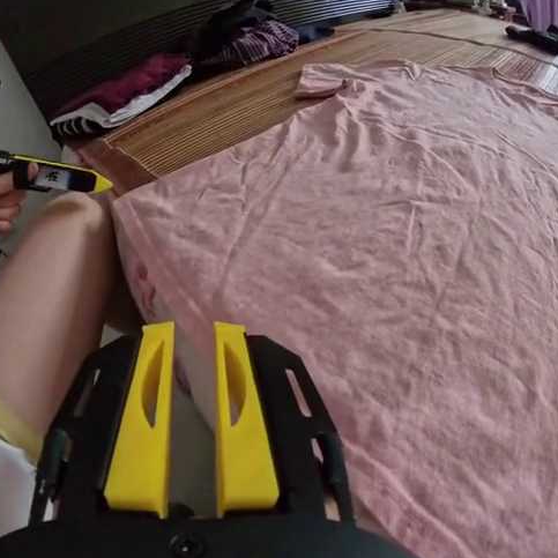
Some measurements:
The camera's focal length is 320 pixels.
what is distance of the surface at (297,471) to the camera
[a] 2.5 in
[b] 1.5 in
a
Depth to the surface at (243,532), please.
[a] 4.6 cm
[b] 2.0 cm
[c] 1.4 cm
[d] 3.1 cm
a
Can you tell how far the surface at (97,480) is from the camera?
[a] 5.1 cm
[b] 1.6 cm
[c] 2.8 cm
a
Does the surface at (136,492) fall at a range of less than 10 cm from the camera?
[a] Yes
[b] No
a
